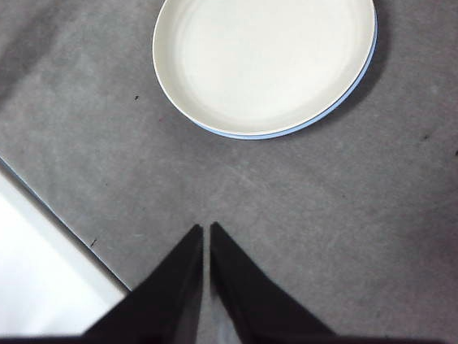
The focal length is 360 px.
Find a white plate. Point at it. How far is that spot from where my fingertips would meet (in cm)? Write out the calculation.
Where the fingertips would meet: pixel (207, 235), depth ≈ 12.3 cm
White plate: pixel (264, 37), depth ≈ 36.3 cm
Forward = object depth - fingertip depth = 36.3 - 12.3 = 24.0 cm
Right of the fingertips ≈ 5.8 cm
Down from the fingertips ≈ -13.9 cm
Distance = √(forward² + right² + down²) = √(24.0² + 5.8² + (-13.9)²) = 28.3 cm
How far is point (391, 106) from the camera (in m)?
0.309
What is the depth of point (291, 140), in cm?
33.1
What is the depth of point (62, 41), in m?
0.466
